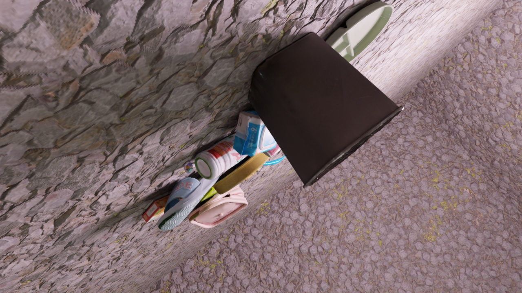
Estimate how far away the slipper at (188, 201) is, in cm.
95.0
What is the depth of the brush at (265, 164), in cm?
140.5
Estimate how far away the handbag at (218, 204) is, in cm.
130.4
